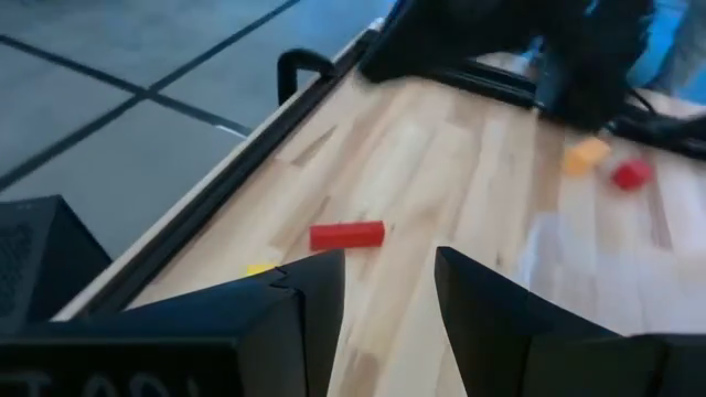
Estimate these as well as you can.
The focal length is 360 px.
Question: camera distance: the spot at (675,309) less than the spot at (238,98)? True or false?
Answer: true

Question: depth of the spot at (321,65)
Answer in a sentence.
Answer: It's 55.1 centimetres away.

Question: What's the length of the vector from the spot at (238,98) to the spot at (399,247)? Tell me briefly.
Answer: Straight line: 184.3 centimetres.

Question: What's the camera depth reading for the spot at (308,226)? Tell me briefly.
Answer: Roughly 38.7 centimetres from the viewpoint.

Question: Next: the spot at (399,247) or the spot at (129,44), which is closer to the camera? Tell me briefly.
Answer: Looks like the spot at (399,247).

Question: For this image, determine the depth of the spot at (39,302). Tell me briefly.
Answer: Maybe 59.0 centimetres.

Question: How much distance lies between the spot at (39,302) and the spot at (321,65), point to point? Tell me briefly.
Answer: 60.8 centimetres

